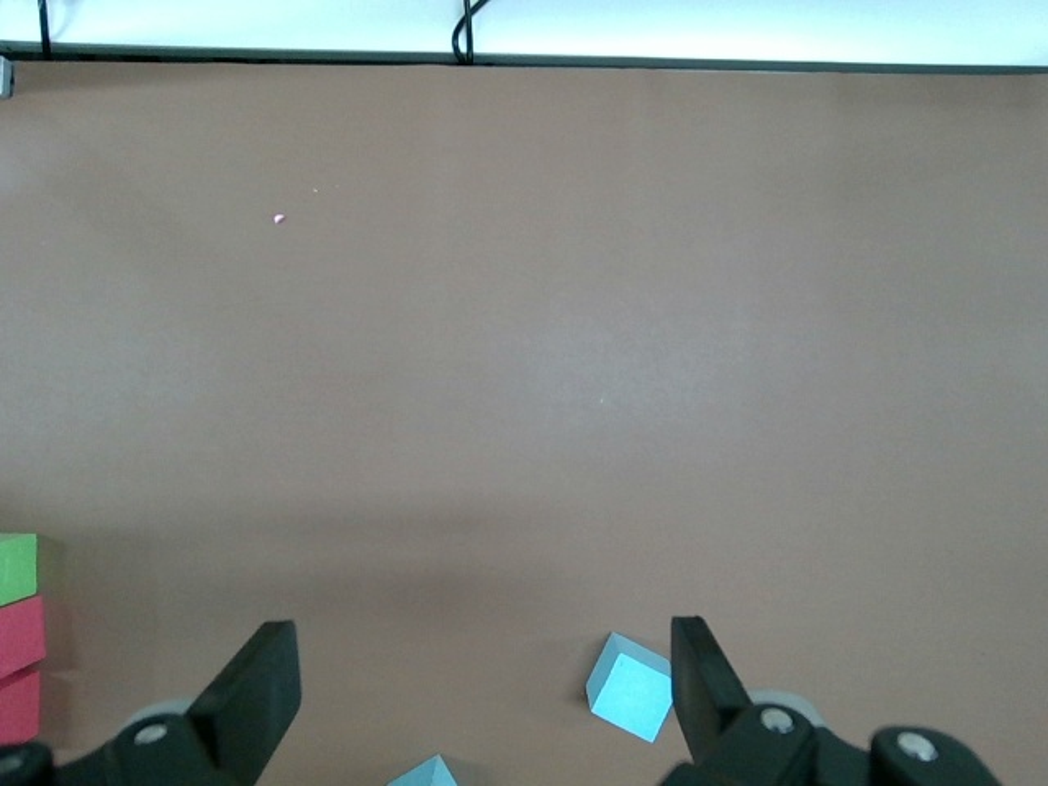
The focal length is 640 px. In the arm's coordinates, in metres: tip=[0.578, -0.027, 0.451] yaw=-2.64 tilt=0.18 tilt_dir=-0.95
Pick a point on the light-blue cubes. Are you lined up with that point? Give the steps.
Light-blue cubes: pixel (631, 688)
Where the gripper would land: (522, 484)
Gap right in the picture ≈ 0.094 m
Gap up in the picture ≈ -0.174 m
Picture right, in the arm's axes = (cos(yaw), sin(yaw)) = (cos(-2.64), sin(-2.64)) = (-0.877, -0.481)
Picture up, in the arm's axes = (-sin(yaw), cos(yaw)) = (0.481, -0.877)
Move = gap right × picture right + gap up × picture up = 0.094 × (-0.877, -0.481) + (-0.174) × (0.481, -0.877) = (-0.166, 0.107) m
Goal = tip + move = (0.578, -0.027) + (-0.166, 0.107) = (0.412, 0.080) m
Distance to move = √((-0.166)² + 0.107²) = 0.197 m
Lined up (within 0.02 m)? 0.197 ≥ 0.02, so no
